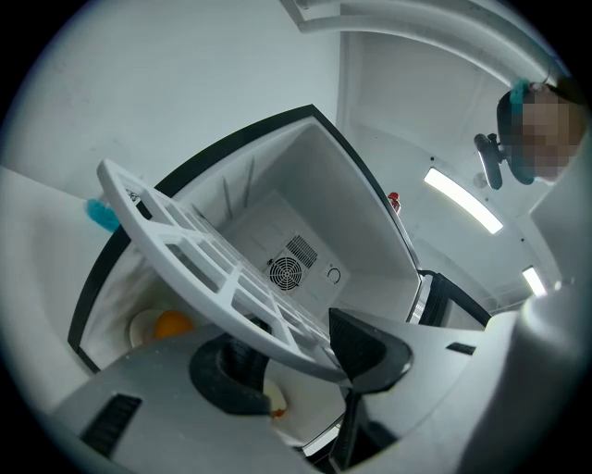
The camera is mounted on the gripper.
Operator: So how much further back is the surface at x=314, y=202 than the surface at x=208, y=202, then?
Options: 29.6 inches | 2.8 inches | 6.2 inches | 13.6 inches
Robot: 6.2 inches
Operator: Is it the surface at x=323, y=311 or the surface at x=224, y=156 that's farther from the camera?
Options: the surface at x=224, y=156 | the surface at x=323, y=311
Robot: the surface at x=323, y=311
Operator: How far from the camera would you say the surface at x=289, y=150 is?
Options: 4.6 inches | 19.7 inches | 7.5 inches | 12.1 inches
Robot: 7.5 inches
